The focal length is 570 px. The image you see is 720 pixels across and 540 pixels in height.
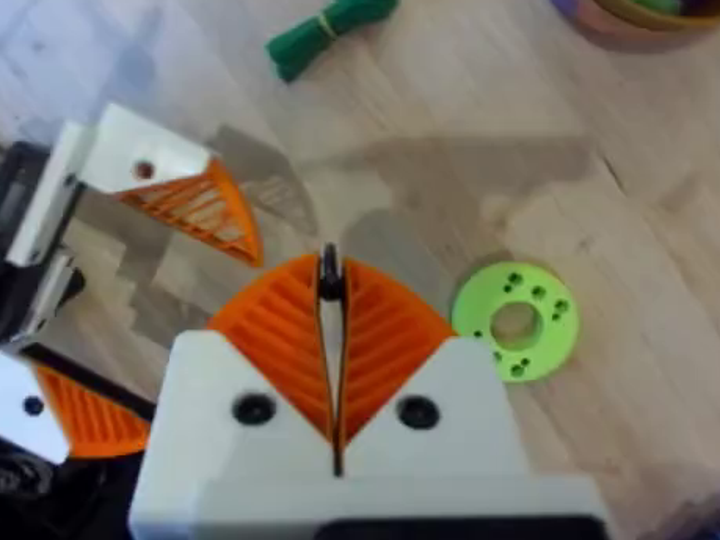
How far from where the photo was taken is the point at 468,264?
1.451 ft

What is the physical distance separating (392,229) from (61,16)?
0.981 feet

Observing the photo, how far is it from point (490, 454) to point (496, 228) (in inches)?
12.82

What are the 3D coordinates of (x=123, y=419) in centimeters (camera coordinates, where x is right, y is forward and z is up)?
(-12.1, 28.5, -7.7)

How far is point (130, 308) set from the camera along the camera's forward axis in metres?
0.458

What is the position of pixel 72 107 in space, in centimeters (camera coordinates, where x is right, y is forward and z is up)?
(-22.3, 43.0, 12.6)

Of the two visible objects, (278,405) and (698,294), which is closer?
(278,405)

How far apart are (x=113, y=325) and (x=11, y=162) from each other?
0.240 meters

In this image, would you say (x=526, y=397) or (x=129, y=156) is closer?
(x=129, y=156)

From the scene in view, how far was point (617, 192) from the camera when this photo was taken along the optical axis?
0.429m

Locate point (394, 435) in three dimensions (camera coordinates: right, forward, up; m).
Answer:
(0.008, 0.131, -0.037)

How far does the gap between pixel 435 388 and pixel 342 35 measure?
0.336 m

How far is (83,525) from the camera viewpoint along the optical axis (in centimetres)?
37.9

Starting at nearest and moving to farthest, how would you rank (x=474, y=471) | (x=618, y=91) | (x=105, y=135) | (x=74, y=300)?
(x=474, y=471) < (x=105, y=135) < (x=618, y=91) < (x=74, y=300)

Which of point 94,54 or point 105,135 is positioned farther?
point 94,54

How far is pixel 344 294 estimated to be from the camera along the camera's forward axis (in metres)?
0.186

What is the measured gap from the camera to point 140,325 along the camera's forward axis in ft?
1.510

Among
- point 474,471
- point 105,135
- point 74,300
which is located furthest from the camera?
point 74,300

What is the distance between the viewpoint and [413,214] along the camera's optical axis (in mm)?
436

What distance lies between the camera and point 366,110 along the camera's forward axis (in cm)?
42.3

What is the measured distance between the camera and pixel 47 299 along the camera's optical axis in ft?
0.982

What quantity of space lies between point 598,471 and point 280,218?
32.2 centimetres

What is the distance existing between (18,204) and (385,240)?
25.8 centimetres
